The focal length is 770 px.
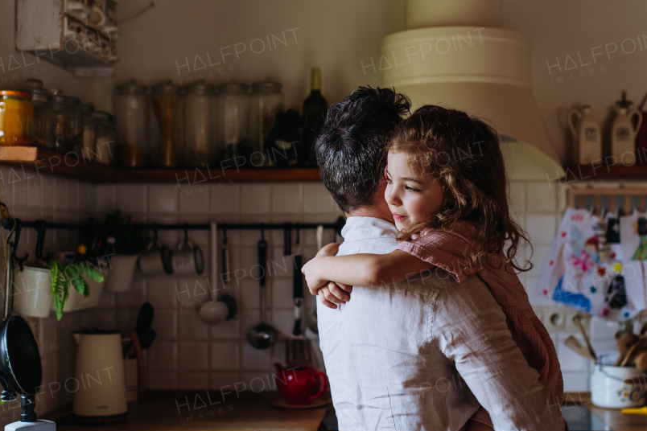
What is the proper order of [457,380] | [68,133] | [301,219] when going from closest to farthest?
[457,380]
[68,133]
[301,219]

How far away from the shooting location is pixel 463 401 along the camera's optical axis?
1.11 metres

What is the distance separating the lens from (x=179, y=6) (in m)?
2.80

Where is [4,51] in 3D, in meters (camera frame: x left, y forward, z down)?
(0.86, 2.13, -0.44)

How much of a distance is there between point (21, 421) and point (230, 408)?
0.93 metres

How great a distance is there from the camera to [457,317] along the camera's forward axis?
1.05 m

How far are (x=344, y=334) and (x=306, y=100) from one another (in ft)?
5.14

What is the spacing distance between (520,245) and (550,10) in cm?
84

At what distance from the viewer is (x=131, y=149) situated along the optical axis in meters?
2.65

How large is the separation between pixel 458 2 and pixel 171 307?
142 centimetres

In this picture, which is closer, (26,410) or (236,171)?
(26,410)

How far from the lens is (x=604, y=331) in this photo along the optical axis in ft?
8.58

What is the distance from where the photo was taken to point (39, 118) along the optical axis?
2110 millimetres

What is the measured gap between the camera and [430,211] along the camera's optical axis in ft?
3.92

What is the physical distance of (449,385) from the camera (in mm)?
1097

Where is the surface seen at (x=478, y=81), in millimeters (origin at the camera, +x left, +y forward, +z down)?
(-463, 2285, -399)

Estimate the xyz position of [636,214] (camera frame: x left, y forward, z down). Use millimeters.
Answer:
(-1081, 2610, -4)

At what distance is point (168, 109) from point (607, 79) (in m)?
1.53

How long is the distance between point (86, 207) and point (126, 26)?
2.22 feet

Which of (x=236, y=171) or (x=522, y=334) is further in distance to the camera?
(x=236, y=171)

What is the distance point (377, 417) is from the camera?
1108 mm

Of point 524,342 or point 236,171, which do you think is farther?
point 236,171

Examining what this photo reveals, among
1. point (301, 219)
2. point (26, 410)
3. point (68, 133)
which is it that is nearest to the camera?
point (26, 410)
